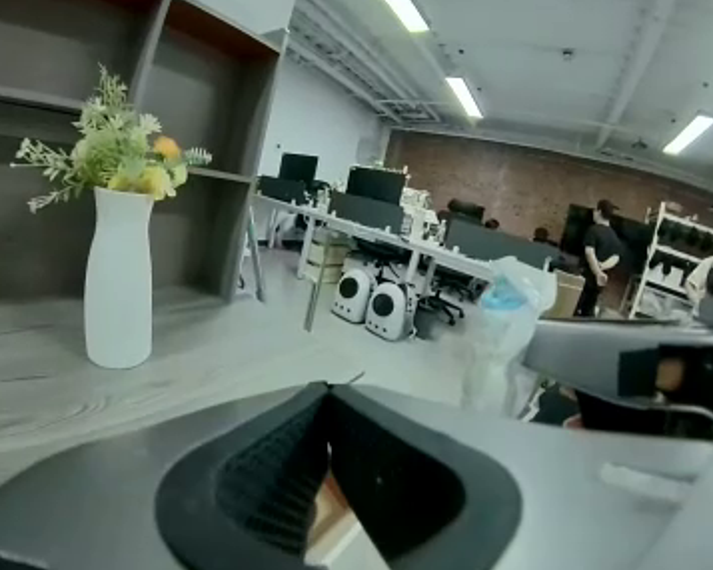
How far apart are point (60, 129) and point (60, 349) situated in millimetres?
357

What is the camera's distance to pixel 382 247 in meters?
3.406

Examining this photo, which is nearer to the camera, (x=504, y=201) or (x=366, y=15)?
(x=366, y=15)

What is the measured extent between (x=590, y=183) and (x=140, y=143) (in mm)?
5714

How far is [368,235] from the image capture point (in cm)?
270.9

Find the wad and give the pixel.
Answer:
[502,321]

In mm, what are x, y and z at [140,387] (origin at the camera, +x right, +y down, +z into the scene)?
(-267, 139, 324)

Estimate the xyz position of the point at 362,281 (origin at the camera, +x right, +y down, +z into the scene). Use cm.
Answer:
(5.1, -3.1, 250.6)

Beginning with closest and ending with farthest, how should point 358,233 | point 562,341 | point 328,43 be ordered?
point 562,341 < point 358,233 < point 328,43

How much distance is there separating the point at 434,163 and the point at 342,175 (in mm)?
1705

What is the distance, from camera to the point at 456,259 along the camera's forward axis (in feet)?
7.447

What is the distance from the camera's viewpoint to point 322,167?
4.643 metres

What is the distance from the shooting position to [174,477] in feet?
0.163

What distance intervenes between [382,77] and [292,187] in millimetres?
2104

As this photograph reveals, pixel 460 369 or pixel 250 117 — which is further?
pixel 460 369

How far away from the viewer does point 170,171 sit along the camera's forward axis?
0.346m

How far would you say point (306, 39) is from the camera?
10.281ft

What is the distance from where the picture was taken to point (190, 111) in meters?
0.496
